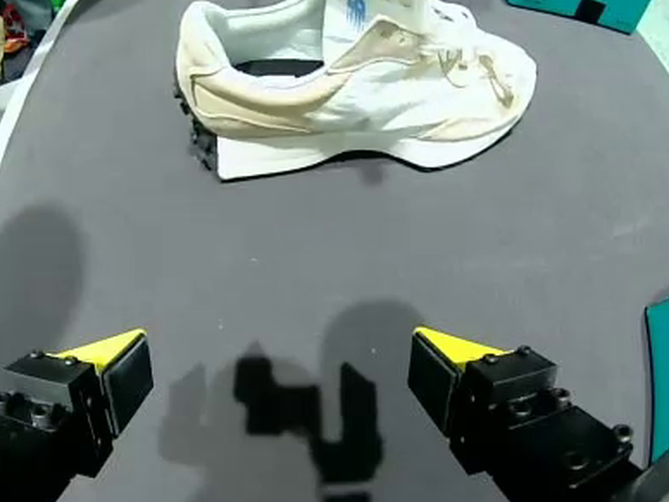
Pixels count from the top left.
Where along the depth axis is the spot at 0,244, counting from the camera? 23.0 cm
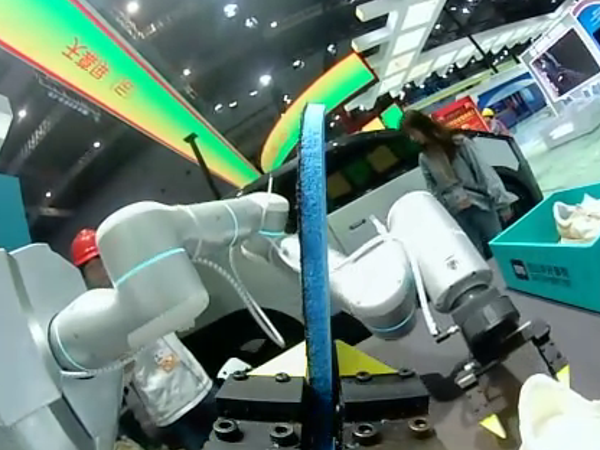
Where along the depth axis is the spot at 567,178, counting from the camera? 304.0 cm
